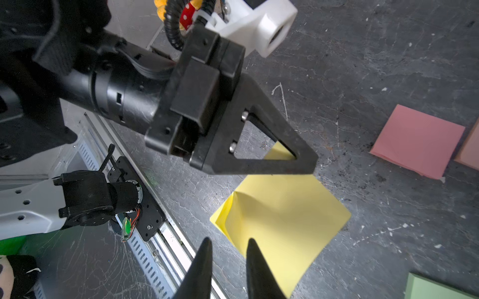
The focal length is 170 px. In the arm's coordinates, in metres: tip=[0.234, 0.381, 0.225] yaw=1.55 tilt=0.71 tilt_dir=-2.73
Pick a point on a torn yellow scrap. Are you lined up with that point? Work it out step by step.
Torn yellow scrap: at (282, 210)
Spot straight below the gripper: (246, 229)
Error right in the picture: about 0.026 m
Error up in the picture: about 0.015 m
Picture right, in the arm's axes = (cos(yaw), sin(yaw)) = (cos(1.55), sin(1.55)) = (0.021, 1.000)
Picture up, in the arm's axes = (-sin(yaw), cos(yaw)) = (-1.000, 0.021)
Move = error right * picture right + error up * picture up = 0.026 * (0.021, 1.000) + 0.015 * (-1.000, 0.021) = (-0.014, 0.026) m
Target = tip + move = (0.234, 0.381) + (-0.014, 0.026) = (0.220, 0.407) m
Length of the move = sqrt((-0.014)^2 + 0.026^2) = 0.030 m
Lined up (within 0.02 m)? 0.030 >= 0.02, so no
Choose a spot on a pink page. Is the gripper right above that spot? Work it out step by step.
Pink page: at (418, 139)
Spot straight below the gripper: (246, 229)
Error right in the picture: about 0.199 m
Error up in the picture: about 0.089 m
Picture right, in the arm's axes = (cos(yaw), sin(yaw)) = (cos(1.55), sin(1.55)) = (0.021, 1.000)
Picture up, in the arm's axes = (-sin(yaw), cos(yaw)) = (-1.000, 0.021)
Move = error right * picture right + error up * picture up = 0.199 * (0.021, 1.000) + 0.089 * (-1.000, 0.021) = (-0.085, 0.201) m
Target = tip + move = (0.234, 0.381) + (-0.085, 0.201) = (0.149, 0.582) m
Length of the move = sqrt((-0.085)^2 + 0.201^2) = 0.218 m
Lined up (within 0.02 m)? 0.218 >= 0.02, so no
